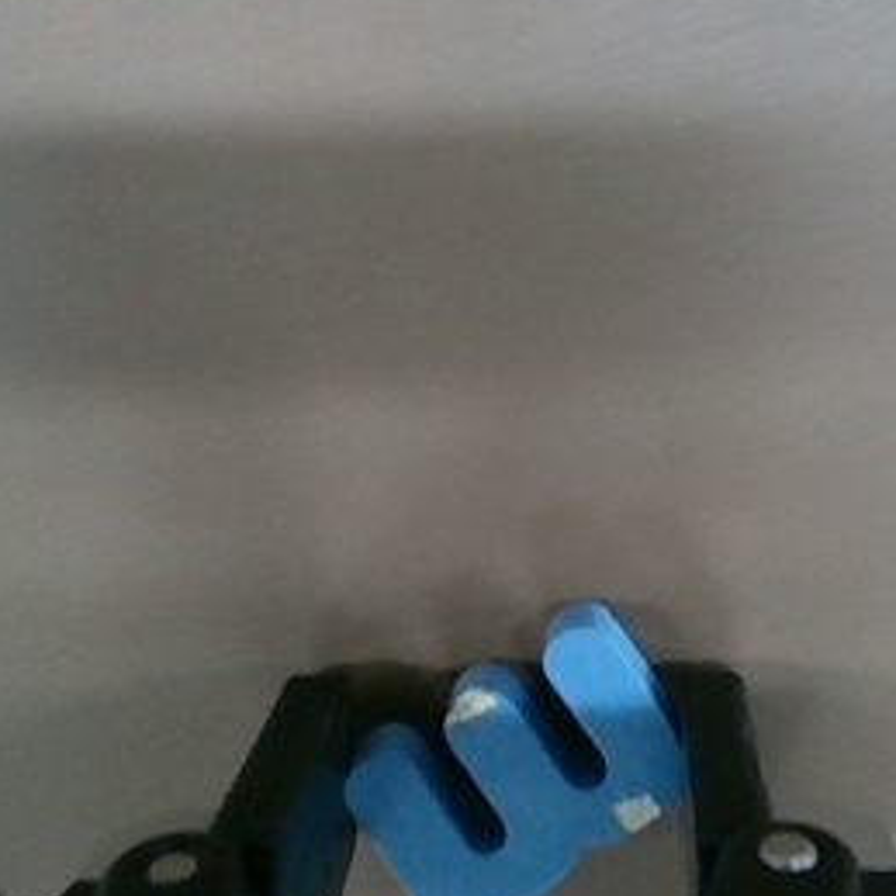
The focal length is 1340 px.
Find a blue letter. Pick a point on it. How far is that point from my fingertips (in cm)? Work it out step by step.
Where the fingertips would meet: at (511, 745), depth ≈ 16.4 cm
Blue letter: at (517, 762), depth ≈ 14.4 cm
Forward = object depth − fingertip depth = 14.4 − 16.4 = -2.0 cm
Right of the fingertips ≈ 0.2 cm
Down from the fingertips ≈ -0.5 cm
Straight-line distance = √(forward² + right² + down²) = √((-2.0)² + 0.2² + (-0.5)²) = 2.1 cm
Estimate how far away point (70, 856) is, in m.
0.159
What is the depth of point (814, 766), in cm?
15.6
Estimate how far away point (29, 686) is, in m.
0.156
